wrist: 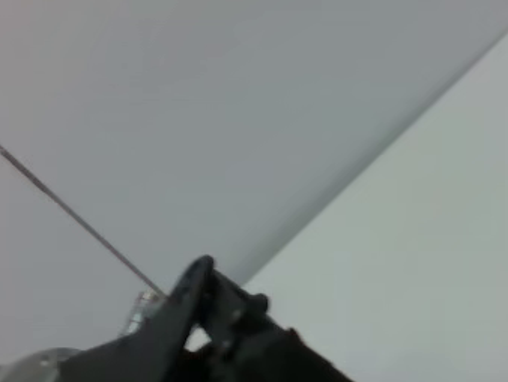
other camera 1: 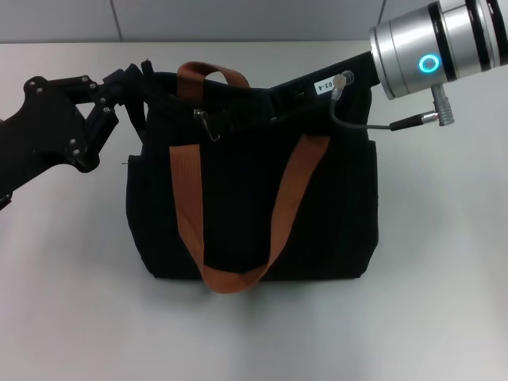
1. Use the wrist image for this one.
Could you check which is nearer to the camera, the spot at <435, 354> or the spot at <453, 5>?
It's the spot at <435, 354>.
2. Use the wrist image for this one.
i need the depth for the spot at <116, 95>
I'd estimate 0.713 metres.
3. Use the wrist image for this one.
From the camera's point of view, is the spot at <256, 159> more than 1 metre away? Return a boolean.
False
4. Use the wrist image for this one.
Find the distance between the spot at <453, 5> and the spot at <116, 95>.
Somewhere around 0.297 metres.
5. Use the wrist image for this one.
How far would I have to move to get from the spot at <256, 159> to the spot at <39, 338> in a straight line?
It's about 0.226 metres.
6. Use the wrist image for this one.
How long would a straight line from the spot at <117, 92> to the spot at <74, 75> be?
About 0.034 metres.
